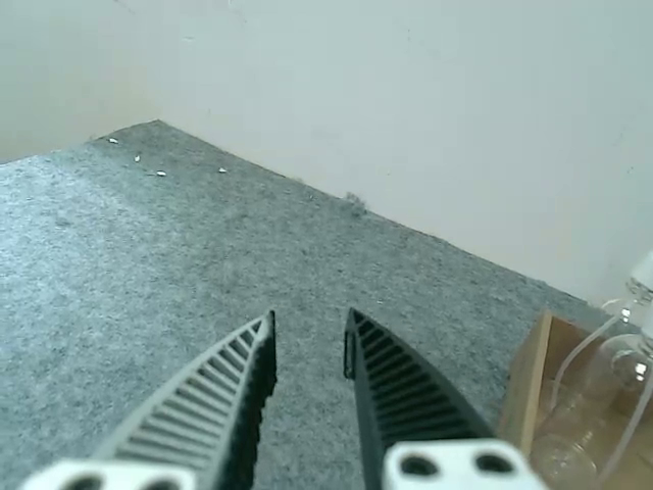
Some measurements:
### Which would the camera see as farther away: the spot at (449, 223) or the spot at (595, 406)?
The spot at (449, 223).

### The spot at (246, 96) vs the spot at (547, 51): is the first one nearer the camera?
Nope.

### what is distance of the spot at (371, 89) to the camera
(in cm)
48.0 cm.

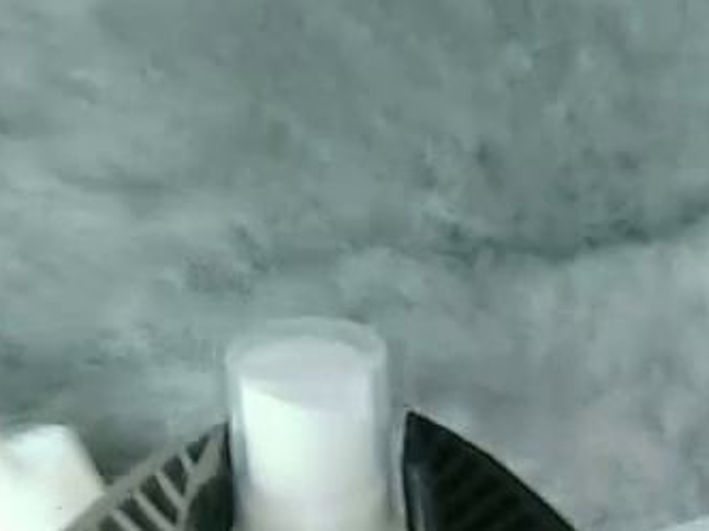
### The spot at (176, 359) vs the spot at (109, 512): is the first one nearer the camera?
Nope.

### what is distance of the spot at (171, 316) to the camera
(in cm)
14.3 cm.

